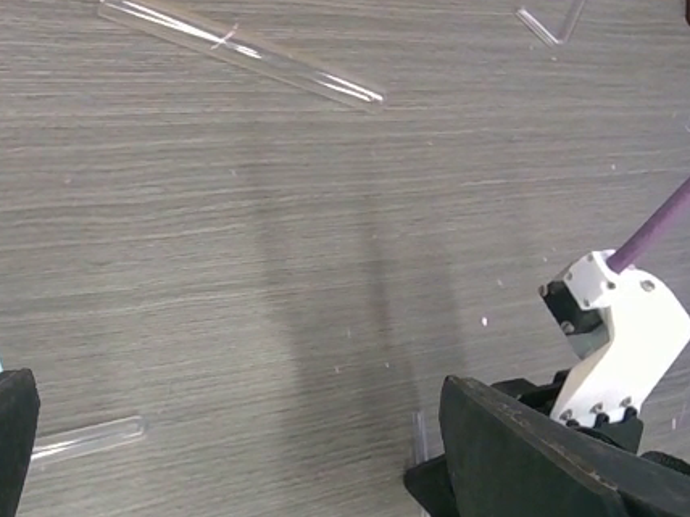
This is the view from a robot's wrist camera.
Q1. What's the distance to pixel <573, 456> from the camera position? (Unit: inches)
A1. About 3.8 in.

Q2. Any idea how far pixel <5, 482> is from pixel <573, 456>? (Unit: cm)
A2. I get 9.8 cm.

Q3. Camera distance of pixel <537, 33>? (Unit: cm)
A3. Approximately 53.4 cm.

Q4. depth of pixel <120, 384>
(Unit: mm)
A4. It's roughly 342 mm from the lens.

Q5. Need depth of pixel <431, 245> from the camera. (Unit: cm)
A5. Around 45.6 cm.

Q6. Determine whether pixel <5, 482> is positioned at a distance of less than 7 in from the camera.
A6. yes

